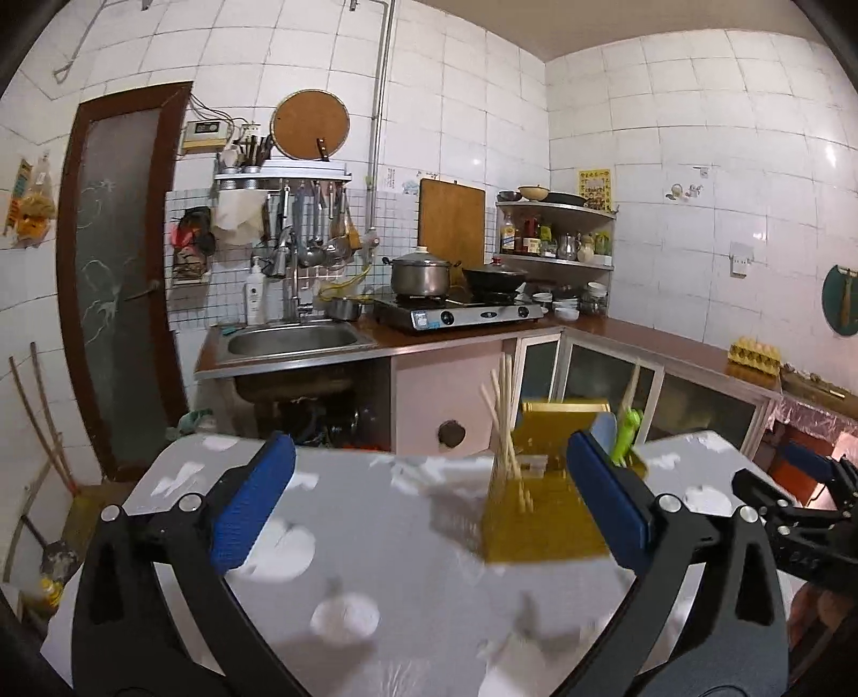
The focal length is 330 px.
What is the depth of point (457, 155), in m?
1.657
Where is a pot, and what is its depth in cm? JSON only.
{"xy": [421, 274], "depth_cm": 127.6}
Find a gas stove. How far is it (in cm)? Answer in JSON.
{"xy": [394, 311], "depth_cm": 127.9}
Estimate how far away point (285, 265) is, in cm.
103.7
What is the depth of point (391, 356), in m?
1.076
